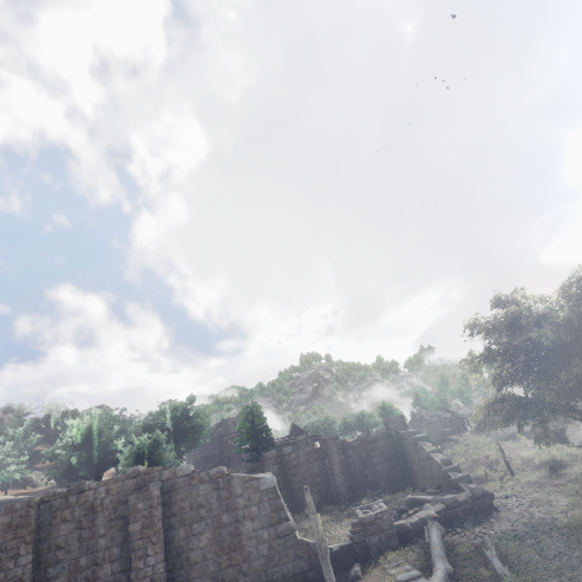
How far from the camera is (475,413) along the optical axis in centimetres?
1852

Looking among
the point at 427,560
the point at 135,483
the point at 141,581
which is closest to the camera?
the point at 427,560

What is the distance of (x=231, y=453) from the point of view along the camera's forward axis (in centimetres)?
6616

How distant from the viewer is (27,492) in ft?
240

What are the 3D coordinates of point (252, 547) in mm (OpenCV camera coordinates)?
(-1553, 10803, 15871)

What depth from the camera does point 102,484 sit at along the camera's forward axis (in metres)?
17.1

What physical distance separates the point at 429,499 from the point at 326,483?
920cm

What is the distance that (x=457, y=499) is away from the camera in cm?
1636

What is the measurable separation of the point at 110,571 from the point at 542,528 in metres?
16.9

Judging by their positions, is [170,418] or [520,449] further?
[170,418]

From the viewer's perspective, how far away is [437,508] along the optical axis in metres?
16.5

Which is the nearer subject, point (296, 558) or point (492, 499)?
point (296, 558)

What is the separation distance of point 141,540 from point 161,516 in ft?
3.43

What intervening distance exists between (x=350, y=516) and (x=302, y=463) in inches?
208

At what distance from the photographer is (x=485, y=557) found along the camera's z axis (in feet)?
42.2

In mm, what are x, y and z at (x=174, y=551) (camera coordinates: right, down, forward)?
(-4728, 10862, 15853)

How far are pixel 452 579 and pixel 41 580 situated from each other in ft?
51.2

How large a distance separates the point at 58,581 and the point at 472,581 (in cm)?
1556

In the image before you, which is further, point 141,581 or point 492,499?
point 492,499

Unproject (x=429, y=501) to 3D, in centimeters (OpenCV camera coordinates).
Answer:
(660, 1011, 1758)

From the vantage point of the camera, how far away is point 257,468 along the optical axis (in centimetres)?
2575

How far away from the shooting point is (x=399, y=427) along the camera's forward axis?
86.7ft

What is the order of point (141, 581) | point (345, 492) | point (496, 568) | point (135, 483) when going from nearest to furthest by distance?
1. point (496, 568)
2. point (141, 581)
3. point (135, 483)
4. point (345, 492)
